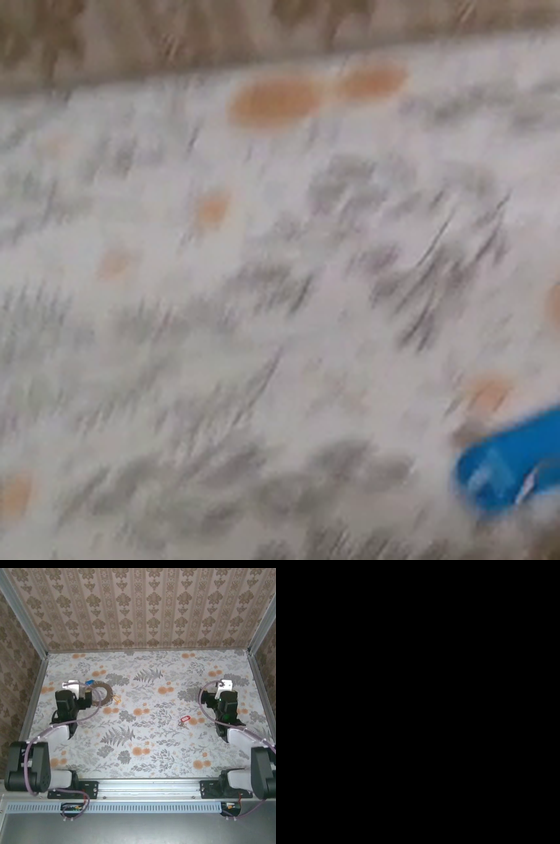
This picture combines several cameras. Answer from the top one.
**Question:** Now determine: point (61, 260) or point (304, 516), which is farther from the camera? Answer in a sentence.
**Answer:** Point (61, 260) is farther.

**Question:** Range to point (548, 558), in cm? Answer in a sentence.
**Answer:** I'd estimate 25.1 cm.

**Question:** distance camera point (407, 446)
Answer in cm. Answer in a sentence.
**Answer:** I'd estimate 29.0 cm.

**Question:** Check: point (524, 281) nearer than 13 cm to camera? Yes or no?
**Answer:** No.

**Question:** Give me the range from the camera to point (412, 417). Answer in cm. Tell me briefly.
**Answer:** About 29.7 cm.

